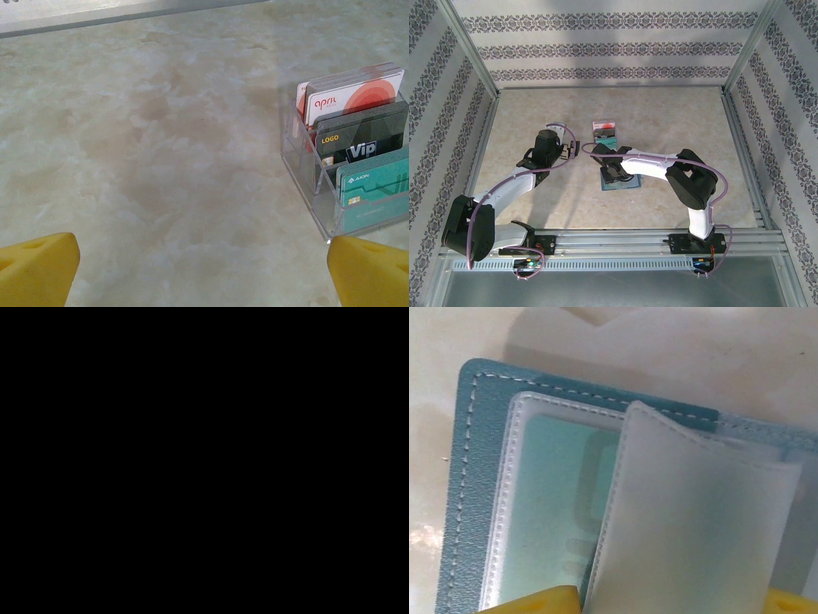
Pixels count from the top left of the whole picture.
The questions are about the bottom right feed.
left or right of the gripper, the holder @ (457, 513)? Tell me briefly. Relative to the end effector, the holder @ (457, 513) falls on the left.
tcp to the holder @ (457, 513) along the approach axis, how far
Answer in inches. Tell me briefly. The approach-axis offset between the TCP and the holder @ (457, 513) is 0.3in.
